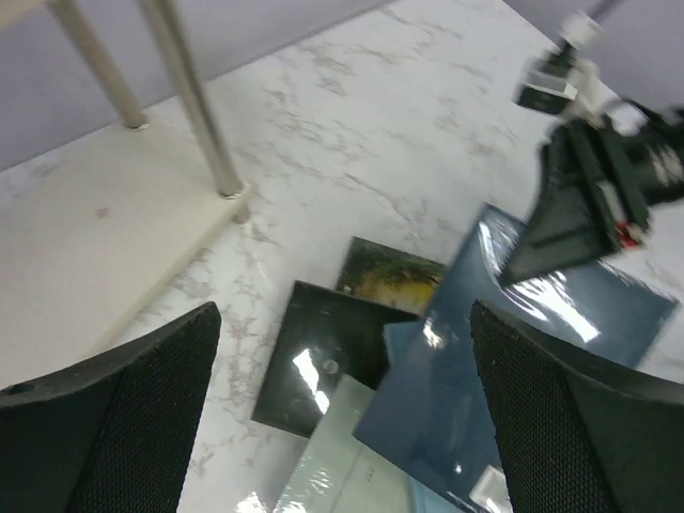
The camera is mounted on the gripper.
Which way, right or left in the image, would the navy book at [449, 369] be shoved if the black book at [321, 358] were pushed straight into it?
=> right
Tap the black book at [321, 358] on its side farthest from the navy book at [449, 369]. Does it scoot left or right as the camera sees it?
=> right
